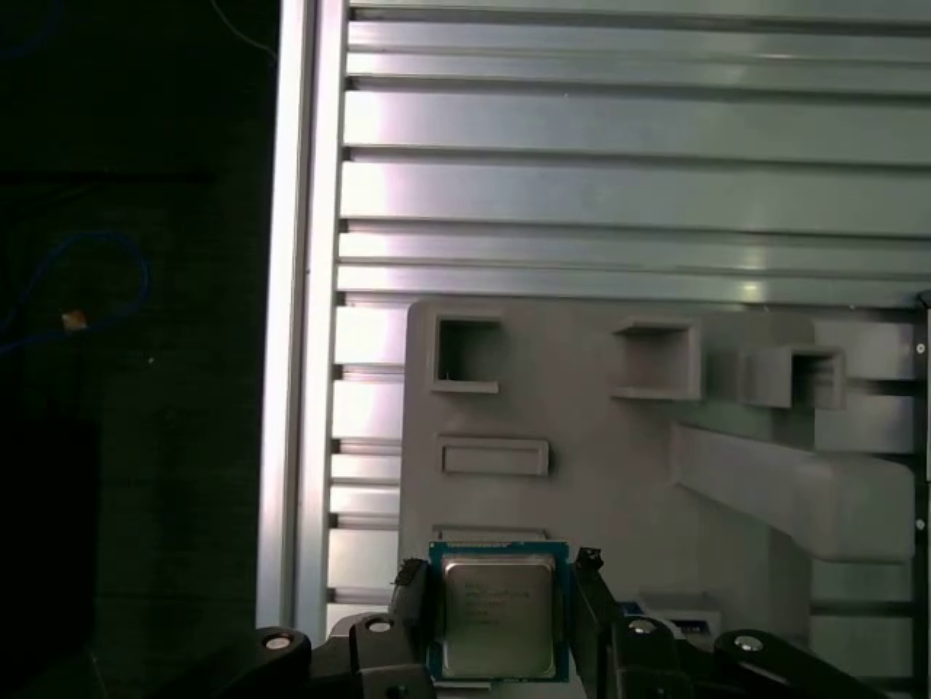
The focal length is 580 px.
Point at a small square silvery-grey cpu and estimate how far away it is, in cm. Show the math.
Position in the image: (496, 596)
Opposite edges: (445, 616), (553, 616)
Span in pixels = 553 - 445 = 108 px
Real span ≈ 2.8 cm
Depth = focal length * real span / span in pixels = 580 * 2.8 / 108 = 15.0 cm
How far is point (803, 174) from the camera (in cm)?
31.6
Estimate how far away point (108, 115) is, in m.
1.198
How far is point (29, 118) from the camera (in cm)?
120.0
